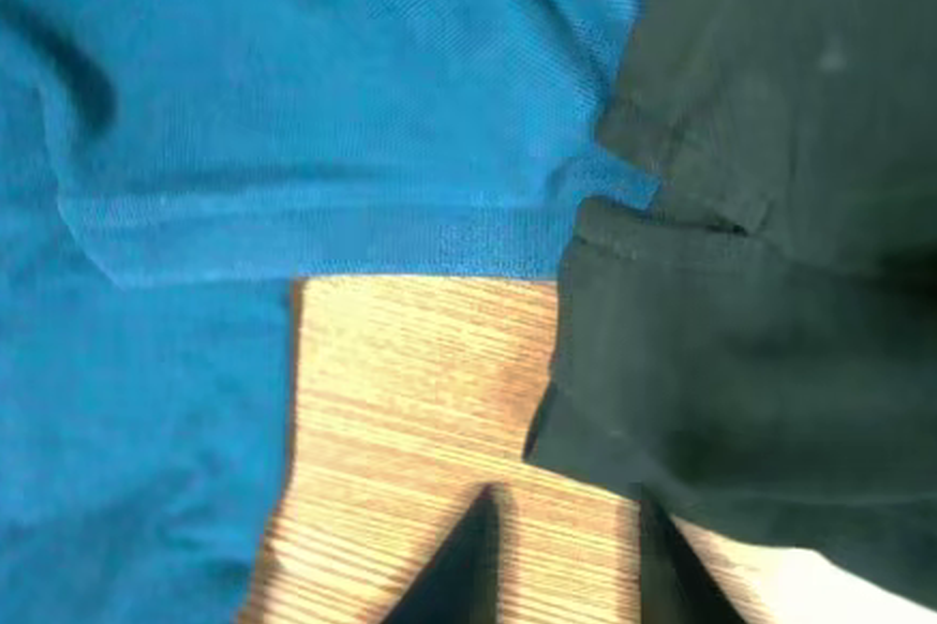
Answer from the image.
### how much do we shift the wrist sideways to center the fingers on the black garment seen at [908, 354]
3.3 inches to the right

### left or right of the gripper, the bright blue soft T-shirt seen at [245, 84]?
Left

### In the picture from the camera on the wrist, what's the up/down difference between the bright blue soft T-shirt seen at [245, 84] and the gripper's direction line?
1.5 inches up

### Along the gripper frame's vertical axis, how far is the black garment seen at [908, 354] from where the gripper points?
0.9 inches down

